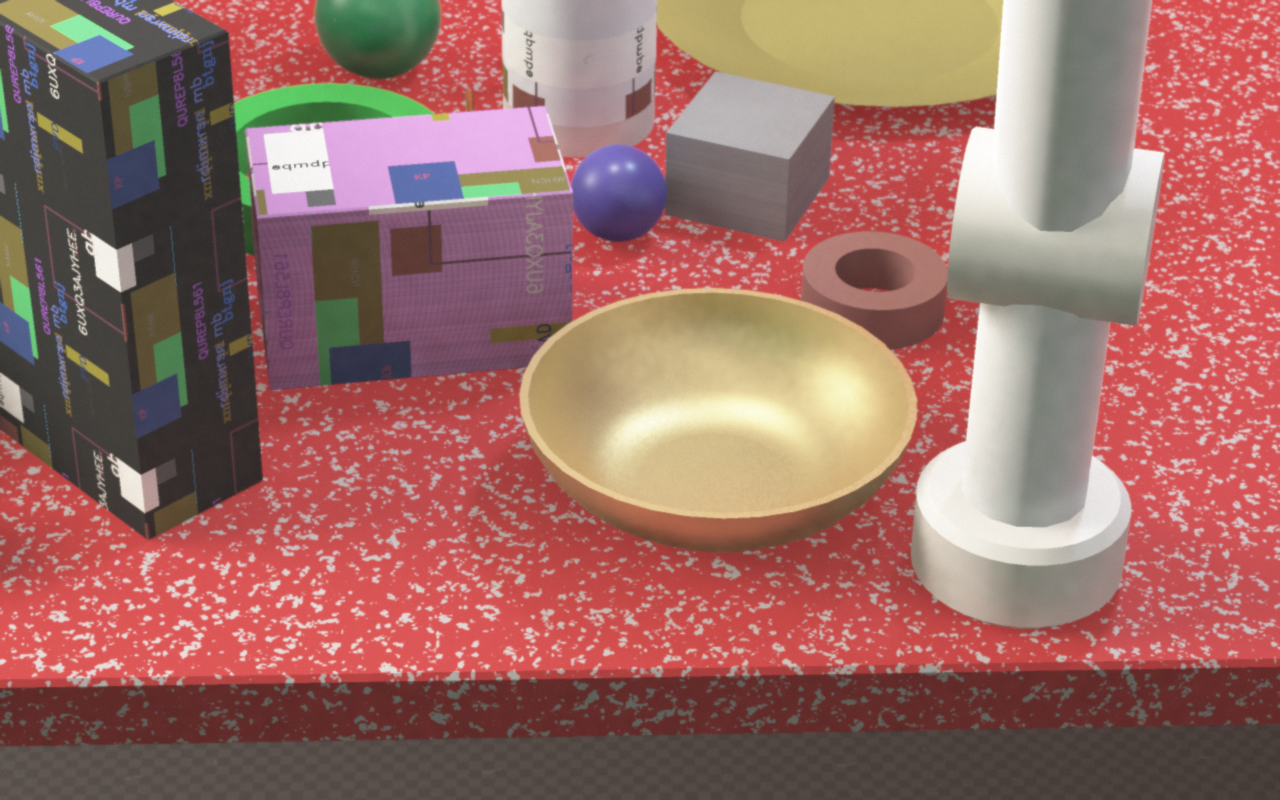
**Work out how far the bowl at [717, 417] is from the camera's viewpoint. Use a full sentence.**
As far as I can tell, the bowl at [717, 417] is 1056mm from the camera.

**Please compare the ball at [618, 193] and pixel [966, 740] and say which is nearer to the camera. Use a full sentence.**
Depth-wise, of the ball at [618, 193] and pixel [966, 740], the nearer is the ball at [618, 193].

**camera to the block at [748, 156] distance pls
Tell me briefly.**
The block at [748, 156] sits 1150mm from the camera.

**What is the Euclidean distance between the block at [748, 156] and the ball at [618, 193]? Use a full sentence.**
Taking depth into account, the block at [748, 156] and the ball at [618, 193] are 57mm apart.

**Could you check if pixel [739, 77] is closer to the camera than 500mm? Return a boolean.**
false

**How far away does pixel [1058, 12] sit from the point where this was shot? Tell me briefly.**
Measured from the camera, pixel [1058, 12] is 817mm away.

